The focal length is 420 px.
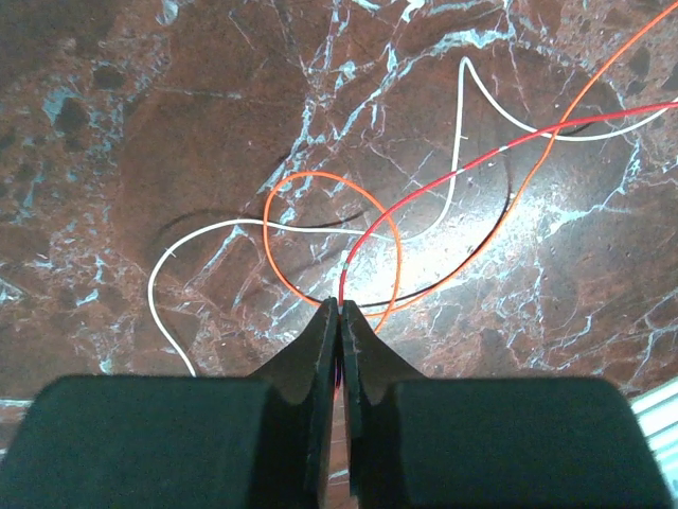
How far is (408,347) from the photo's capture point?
274mm

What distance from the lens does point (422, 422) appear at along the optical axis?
32 millimetres

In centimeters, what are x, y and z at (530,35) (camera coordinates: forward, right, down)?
(21.8, 10.1, -11.7)

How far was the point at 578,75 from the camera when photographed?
229mm

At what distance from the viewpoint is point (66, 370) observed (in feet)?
0.805

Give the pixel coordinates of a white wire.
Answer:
(152,284)

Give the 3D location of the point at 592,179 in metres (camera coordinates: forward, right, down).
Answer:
(0.252, 0.155, -0.047)

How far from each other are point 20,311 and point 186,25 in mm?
179

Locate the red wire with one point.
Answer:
(445, 177)

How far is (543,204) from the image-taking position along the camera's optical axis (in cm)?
25.3

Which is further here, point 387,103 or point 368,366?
point 387,103

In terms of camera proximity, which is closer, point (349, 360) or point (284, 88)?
point (349, 360)

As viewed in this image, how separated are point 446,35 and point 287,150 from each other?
0.332 ft

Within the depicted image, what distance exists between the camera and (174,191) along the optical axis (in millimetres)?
220

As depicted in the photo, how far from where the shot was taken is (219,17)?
7.70 inches

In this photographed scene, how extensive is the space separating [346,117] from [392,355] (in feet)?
0.520

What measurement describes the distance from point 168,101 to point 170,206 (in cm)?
5.3

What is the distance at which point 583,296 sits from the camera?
0.921 feet

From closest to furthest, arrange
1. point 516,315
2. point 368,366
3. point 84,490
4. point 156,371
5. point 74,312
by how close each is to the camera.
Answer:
point 84,490 < point 368,366 < point 74,312 < point 156,371 < point 516,315
